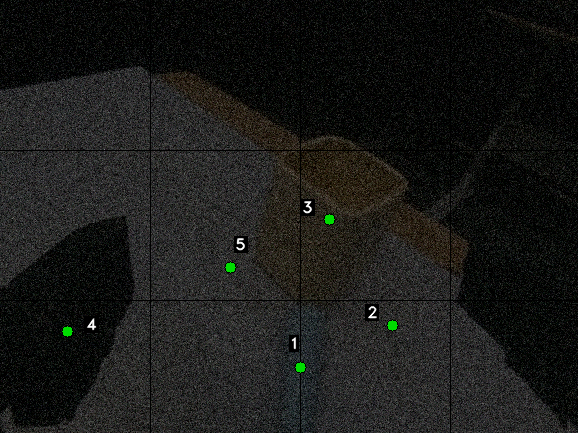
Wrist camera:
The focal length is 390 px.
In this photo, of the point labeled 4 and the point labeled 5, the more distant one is the point labeled 5.
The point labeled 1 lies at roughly 266 millimeters from the camera.
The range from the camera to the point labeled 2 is 340 millimeters.
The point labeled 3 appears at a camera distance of 269 millimeters.
